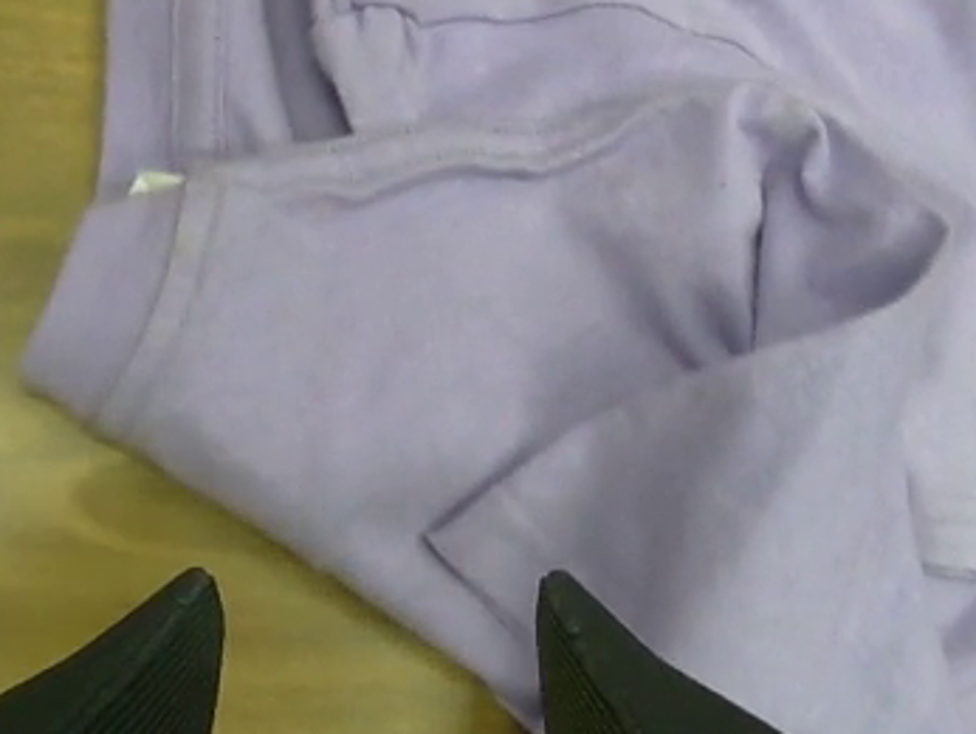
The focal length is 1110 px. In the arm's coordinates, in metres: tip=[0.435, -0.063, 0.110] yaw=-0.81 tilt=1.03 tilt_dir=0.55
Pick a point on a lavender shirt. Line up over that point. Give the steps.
Lavender shirt: pixel (678, 232)
Going straight down, the gripper lands at: (250, 593)
Error right in the image ~ 0.086 m
Error up in the image ~ 0.077 m
Image right, in the arm's axes = (cos(yaw), sin(yaw)) = (cos(-0.81), sin(-0.81)) = (0.689, -0.724)
Image up, in the arm's axes = (-sin(yaw), cos(yaw)) = (0.724, 0.689)
Move = error right * image right + error up * image up = 0.086 * (0.689, -0.724) + 0.077 * (0.724, 0.689) = (0.115, -0.009) m
Goal = tip + move = (0.435, -0.063) + (0.115, -0.009) = (0.550, -0.072) m
Length of the move = sqrt(0.115**2 + (-0.009)**2) = 0.115 m
Already lined up (within 0.02 m)? 0.115 >= 0.02, so no
